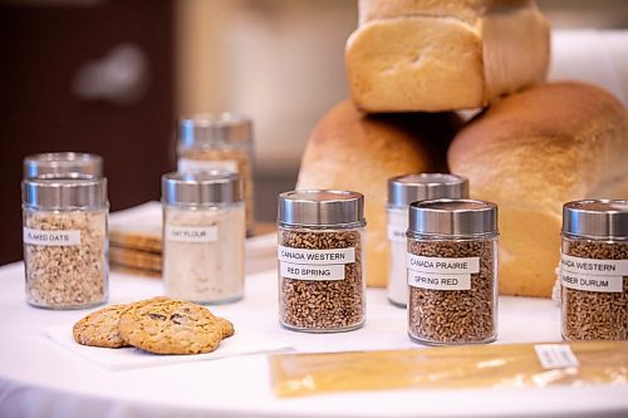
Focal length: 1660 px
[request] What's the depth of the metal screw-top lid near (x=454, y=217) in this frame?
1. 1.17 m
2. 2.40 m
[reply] 1
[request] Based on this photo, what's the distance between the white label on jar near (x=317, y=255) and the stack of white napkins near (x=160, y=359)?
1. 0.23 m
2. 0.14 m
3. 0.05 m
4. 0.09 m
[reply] 2
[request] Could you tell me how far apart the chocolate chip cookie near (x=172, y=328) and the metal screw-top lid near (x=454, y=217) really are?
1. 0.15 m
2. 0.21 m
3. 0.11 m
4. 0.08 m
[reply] 2
